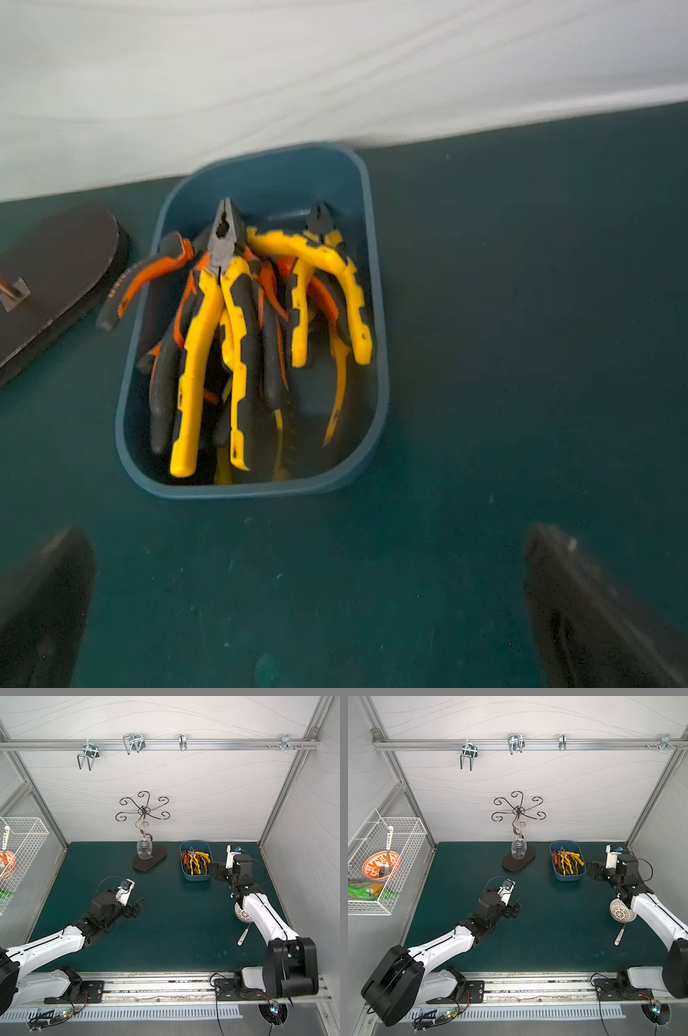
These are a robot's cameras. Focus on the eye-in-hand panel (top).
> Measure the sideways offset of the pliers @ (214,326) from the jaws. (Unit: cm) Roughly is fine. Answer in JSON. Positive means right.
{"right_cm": -5}
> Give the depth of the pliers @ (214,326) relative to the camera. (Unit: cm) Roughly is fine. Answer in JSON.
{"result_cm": 29}
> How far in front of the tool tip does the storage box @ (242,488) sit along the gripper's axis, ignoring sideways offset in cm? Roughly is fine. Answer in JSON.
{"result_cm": 12}
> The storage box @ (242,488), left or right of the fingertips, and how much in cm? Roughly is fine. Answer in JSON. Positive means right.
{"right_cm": -3}
